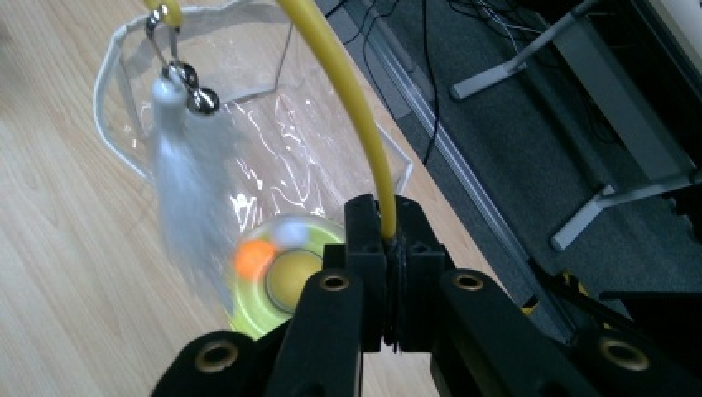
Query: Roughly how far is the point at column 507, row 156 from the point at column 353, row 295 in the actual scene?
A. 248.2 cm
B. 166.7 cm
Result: B
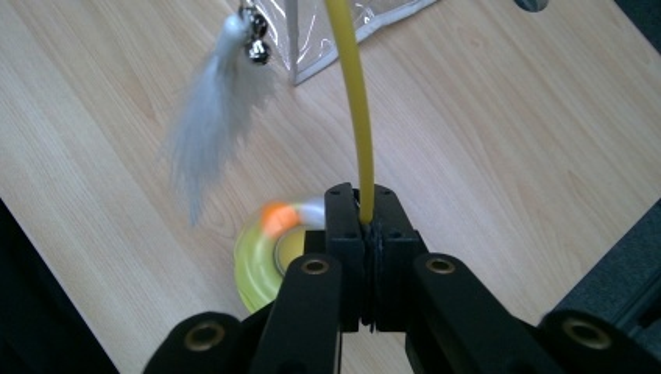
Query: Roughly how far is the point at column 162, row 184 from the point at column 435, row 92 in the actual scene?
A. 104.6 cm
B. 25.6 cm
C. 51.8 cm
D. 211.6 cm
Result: B
